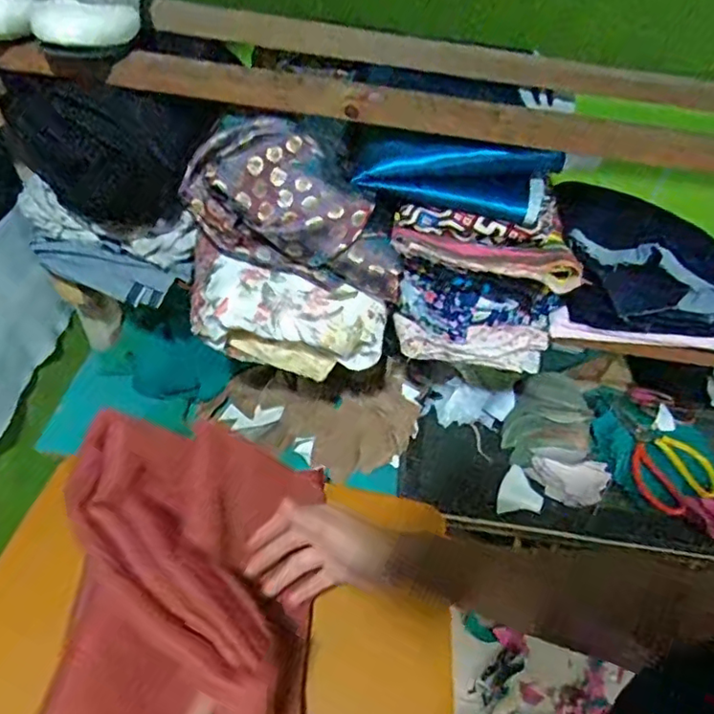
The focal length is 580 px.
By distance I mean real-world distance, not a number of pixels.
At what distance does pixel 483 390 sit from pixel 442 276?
0.334 m

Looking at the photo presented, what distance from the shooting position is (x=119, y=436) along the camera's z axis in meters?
0.528

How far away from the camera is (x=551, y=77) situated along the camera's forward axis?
718 millimetres

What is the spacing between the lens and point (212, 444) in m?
0.571

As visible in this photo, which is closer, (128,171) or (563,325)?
(128,171)

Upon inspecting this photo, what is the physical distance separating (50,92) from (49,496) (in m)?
0.475

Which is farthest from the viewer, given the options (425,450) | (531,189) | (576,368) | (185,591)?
(576,368)

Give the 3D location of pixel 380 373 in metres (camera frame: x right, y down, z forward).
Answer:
(0.036, 0.026, 0.897)

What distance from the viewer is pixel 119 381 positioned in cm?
92.3

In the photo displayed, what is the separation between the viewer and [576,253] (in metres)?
0.636

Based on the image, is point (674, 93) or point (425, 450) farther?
point (425, 450)

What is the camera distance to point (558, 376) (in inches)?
36.74

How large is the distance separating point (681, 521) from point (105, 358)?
888mm

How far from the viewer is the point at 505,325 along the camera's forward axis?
66.5cm

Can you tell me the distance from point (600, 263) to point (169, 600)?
0.538 meters

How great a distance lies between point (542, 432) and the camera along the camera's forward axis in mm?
859

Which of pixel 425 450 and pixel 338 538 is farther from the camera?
pixel 425 450

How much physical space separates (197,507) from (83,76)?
414 mm

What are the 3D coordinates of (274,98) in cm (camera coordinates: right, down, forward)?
(-7.6, -23.9, 53.7)

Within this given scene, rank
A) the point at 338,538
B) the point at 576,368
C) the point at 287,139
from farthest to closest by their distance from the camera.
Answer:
1. the point at 576,368
2. the point at 287,139
3. the point at 338,538

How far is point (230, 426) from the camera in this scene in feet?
2.771

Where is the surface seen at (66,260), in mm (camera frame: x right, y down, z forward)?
(-337, -112, 676)

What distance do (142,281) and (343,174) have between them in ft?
0.916
